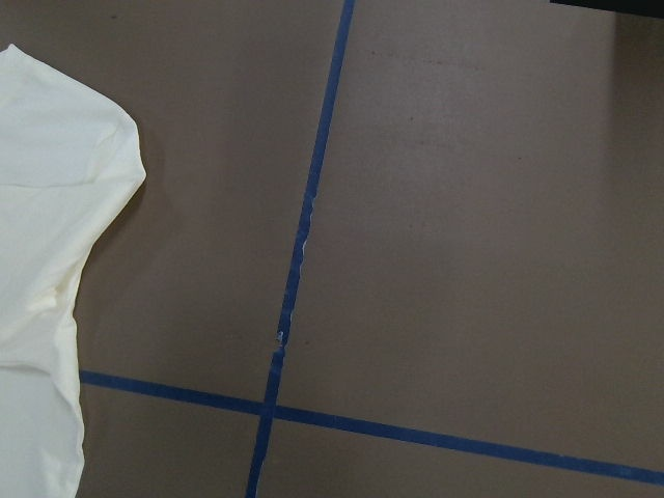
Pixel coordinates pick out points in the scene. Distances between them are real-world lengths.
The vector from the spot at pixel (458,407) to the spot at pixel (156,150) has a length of 33.5 cm.
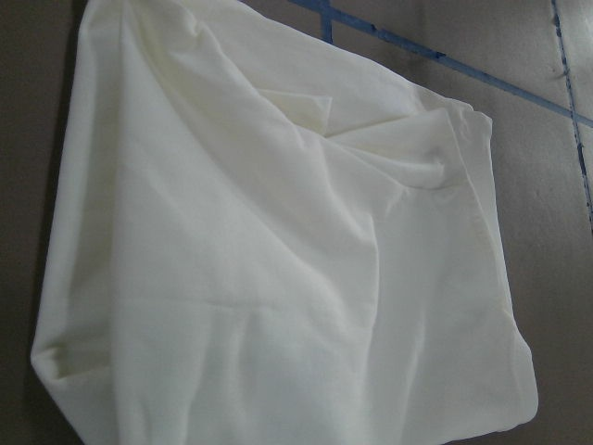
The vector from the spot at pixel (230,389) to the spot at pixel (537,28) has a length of 55.0 cm.
